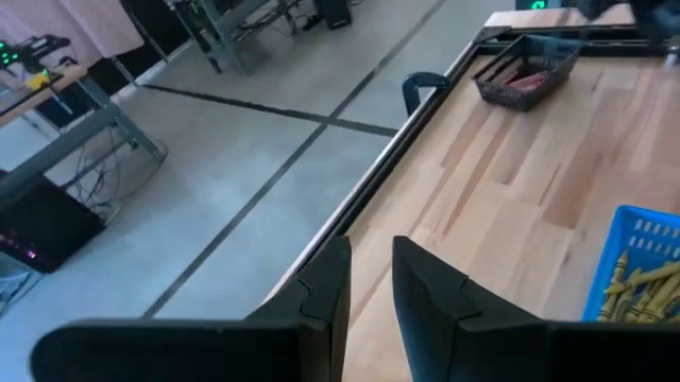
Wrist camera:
**Tell me if the dark basket @ (537,53) is wider than 0.2 meters. Answer yes or no.**
no

**depth check: the dark basket @ (537,53) vs the blue basket @ (645,228), which is farther**
dark basket

